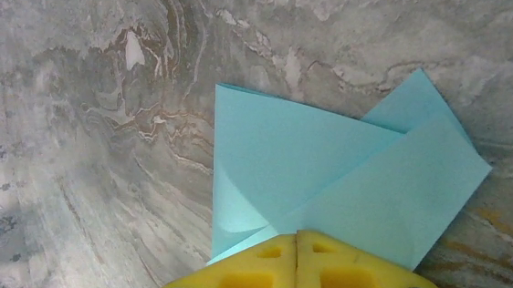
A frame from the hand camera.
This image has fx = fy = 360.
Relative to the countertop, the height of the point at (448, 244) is 0.0 cm.
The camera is 6.6 cm above the countertop.
